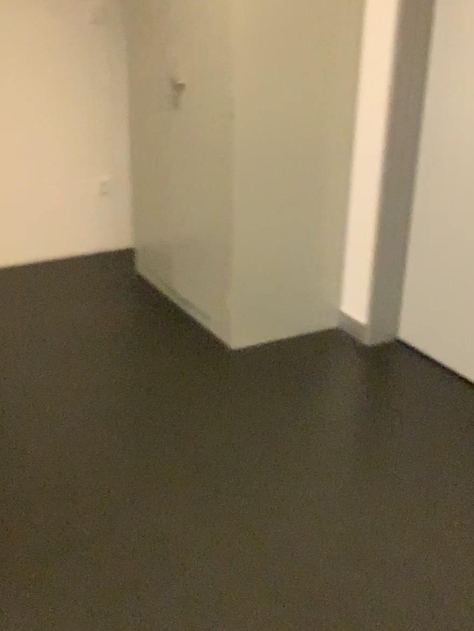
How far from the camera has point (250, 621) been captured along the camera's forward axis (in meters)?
2.03

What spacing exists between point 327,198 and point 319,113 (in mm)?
330

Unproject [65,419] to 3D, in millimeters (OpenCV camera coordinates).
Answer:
(-567, 345, 2852)

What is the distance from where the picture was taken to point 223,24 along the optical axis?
9.82ft

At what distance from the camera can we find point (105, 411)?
115 inches

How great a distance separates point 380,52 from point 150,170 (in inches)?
49.8

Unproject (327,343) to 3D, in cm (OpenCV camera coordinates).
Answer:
(36, 11, 348)

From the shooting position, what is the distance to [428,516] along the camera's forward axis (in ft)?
7.96

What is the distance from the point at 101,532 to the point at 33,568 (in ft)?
0.72

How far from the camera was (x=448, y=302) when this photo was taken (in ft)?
10.6

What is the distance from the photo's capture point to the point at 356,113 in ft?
10.7

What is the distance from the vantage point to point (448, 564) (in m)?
2.24

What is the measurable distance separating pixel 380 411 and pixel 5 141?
2.18 m

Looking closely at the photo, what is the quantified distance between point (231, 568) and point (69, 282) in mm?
2134

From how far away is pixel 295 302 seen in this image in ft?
11.3

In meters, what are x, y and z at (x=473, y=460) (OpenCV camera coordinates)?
(0.73, 0.45, 2.70)

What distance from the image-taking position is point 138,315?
12.1 feet

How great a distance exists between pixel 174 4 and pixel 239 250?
39.9 inches
